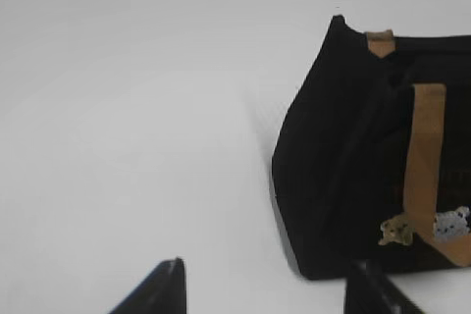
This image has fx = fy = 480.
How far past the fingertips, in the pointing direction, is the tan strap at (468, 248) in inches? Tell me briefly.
About 10 inches along the axis.
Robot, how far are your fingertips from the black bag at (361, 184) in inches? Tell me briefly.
My estimate: 10 inches.
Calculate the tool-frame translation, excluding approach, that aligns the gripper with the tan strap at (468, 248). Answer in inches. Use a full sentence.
It's 7 inches right and 5 inches down in the gripper's frame.
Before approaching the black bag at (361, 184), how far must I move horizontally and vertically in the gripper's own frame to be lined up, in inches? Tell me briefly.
You'd move 3 inches right and 3 inches down.
